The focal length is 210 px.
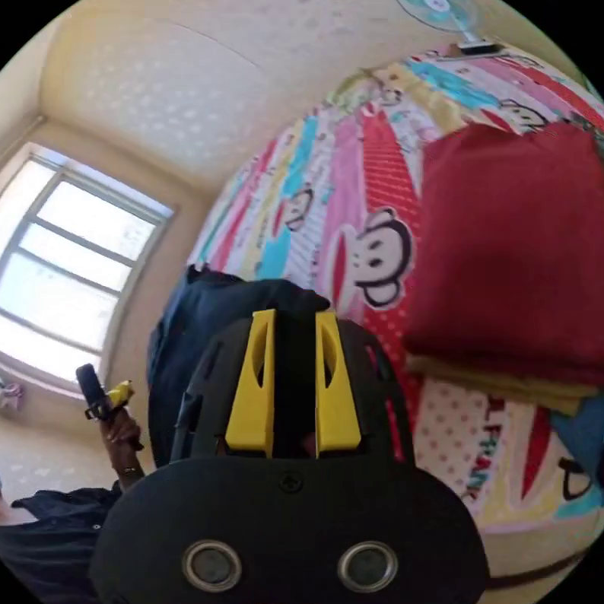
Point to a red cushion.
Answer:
(526, 249)

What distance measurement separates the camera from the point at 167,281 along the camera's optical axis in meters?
1.835

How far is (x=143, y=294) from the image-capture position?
1671 millimetres

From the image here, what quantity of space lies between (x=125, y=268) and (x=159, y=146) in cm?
130.6

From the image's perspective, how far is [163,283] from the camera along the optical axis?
1.809m

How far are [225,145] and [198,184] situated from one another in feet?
2.065

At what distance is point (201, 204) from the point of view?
2121 millimetres

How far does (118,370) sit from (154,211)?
168.6cm

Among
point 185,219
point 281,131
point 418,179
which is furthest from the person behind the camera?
point 185,219

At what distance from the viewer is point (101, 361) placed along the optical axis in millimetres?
1380

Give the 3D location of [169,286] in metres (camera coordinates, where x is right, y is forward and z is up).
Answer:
(-1.278, 1.839, 0.170)

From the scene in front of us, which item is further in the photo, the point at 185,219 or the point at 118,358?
the point at 185,219

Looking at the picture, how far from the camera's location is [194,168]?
1814 mm

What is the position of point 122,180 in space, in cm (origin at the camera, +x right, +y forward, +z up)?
(-184.8, 157.3, 132.7)

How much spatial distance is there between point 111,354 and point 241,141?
217.4 centimetres

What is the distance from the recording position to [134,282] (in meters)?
1.627

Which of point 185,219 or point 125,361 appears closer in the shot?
point 125,361

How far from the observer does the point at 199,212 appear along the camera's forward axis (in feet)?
6.885
